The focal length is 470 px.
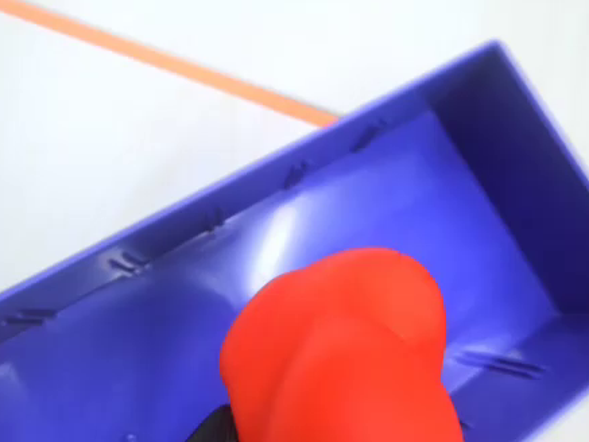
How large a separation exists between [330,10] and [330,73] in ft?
0.15

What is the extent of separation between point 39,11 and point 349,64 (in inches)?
7.13

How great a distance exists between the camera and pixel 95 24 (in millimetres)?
279

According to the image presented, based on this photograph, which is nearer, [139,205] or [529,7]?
[139,205]

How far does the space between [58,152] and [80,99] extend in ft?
0.12

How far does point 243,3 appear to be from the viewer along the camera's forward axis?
11.91 inches

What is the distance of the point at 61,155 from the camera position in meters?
0.24

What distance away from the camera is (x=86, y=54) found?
0.892 ft

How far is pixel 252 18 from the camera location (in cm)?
29.9

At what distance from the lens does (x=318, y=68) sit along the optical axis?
0.29 m

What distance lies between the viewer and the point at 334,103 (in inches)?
11.26

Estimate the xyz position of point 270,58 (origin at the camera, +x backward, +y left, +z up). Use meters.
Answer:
(-0.291, 0.015, 0.095)

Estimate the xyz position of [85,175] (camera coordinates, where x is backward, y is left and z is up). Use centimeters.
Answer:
(-23.6, 10.6, 2.3)

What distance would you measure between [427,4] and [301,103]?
0.11 metres

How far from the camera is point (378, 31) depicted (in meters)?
0.31

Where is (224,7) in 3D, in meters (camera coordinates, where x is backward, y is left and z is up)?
(-0.299, 0.043, 0.127)

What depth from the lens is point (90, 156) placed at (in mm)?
242

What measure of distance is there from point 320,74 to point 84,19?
13.9 centimetres
